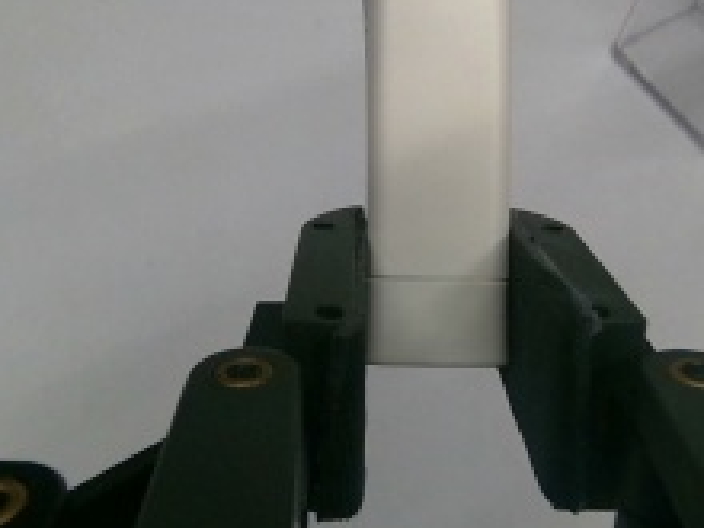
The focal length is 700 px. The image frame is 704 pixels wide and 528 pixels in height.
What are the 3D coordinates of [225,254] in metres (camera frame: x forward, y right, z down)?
(0.199, -0.036, -0.003)

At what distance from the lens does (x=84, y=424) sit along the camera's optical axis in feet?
0.575

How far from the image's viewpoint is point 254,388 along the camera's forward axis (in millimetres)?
70

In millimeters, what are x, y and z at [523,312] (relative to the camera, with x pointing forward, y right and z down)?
(90, 22, 6)

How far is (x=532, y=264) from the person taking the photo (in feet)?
0.283

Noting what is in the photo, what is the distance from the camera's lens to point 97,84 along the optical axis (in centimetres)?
22.4

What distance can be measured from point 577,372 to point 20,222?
0.174m

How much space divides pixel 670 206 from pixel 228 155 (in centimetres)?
13.7

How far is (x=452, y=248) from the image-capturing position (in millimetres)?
90

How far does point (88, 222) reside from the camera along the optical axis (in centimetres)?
20.1

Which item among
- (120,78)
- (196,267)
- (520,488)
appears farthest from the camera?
(120,78)

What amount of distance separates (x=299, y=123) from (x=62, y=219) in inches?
2.98

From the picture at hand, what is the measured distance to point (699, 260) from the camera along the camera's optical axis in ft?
0.665

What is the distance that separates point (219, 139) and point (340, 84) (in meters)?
0.044

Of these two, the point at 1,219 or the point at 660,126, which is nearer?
the point at 1,219

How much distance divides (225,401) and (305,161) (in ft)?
0.500

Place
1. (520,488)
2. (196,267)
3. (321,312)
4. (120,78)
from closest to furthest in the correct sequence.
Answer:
1. (321,312)
2. (520,488)
3. (196,267)
4. (120,78)

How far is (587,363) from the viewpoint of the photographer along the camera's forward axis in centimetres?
7.5

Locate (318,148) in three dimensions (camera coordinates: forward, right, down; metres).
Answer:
(0.216, -0.010, -0.036)

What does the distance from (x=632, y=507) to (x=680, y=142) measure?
181 mm

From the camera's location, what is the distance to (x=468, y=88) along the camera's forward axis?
0.083 metres

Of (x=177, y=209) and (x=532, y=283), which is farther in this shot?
(x=177, y=209)

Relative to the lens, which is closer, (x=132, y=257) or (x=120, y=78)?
(x=132, y=257)
